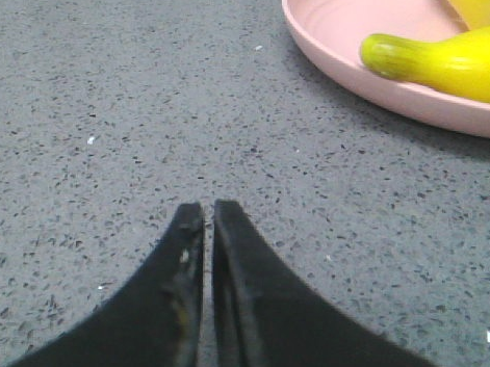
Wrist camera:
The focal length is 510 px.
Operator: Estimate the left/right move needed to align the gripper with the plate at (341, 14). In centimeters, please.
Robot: 8.5 centimetres right
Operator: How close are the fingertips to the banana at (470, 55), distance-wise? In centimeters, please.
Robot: 14.5 centimetres
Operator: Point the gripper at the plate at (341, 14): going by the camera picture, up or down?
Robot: up
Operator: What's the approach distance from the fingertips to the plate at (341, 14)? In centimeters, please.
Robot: 21.6 centimetres
